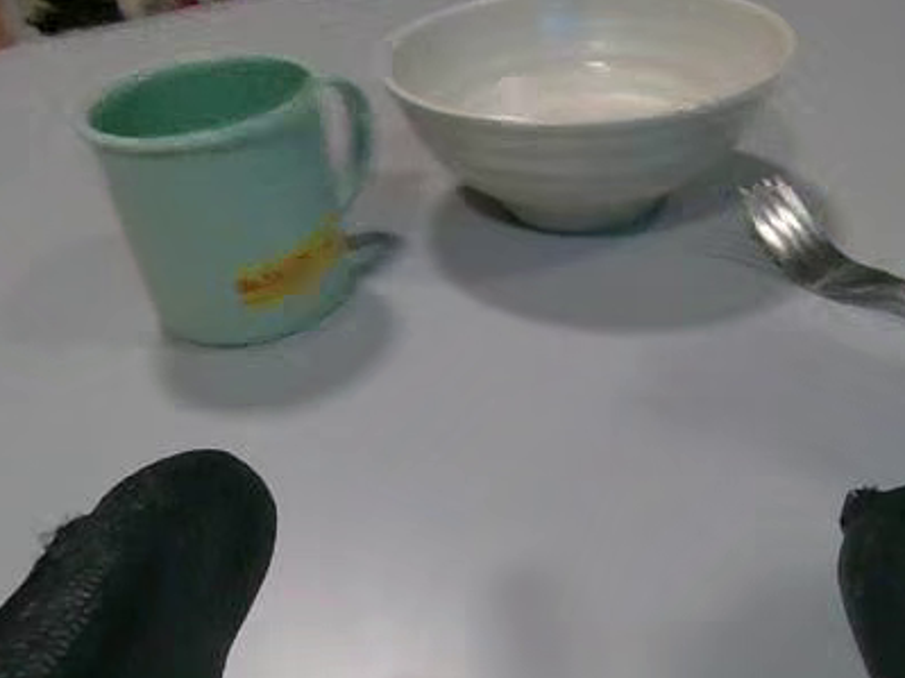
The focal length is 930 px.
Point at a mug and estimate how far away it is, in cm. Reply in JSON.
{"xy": [227, 202], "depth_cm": 28.9}
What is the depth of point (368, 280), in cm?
35.5
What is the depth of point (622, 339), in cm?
31.5
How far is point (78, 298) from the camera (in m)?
0.364
